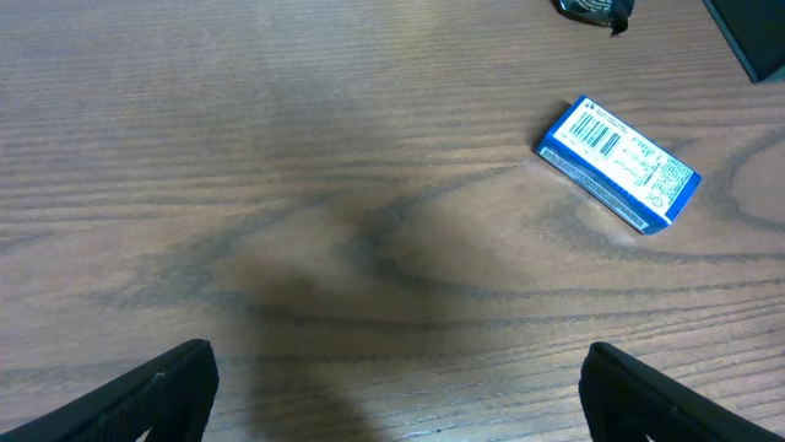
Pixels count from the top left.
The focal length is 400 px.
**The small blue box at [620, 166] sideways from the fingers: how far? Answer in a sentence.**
Seen from the wrist camera, the small blue box is offset from the fingertips by 11.6 centimetres right.

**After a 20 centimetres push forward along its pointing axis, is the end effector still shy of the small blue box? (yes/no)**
No.

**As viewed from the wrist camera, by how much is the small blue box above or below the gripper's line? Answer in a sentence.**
The up/down move of the end effector in its own frame that lines it up with the small blue box is 0.8 centimetres up.

